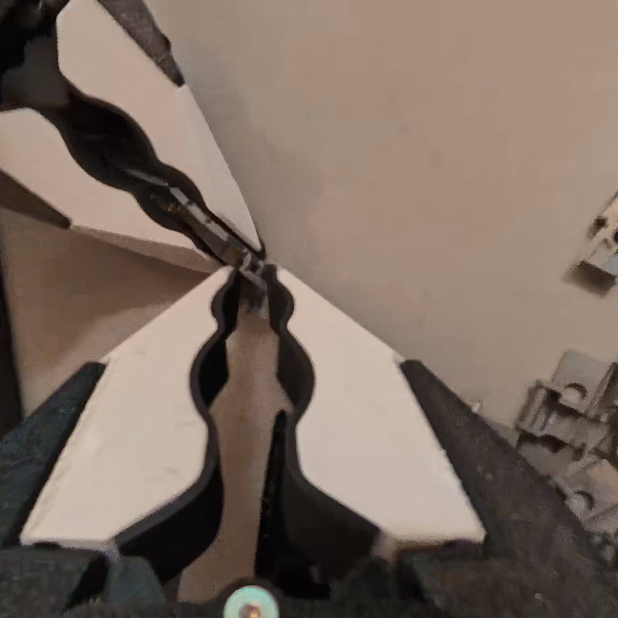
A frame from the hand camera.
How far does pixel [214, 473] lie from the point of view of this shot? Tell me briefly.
Approximately 71 millimeters.
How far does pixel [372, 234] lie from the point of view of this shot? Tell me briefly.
Approximately 172 millimeters.
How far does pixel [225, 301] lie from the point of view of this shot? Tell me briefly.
Approximately 119 millimeters.
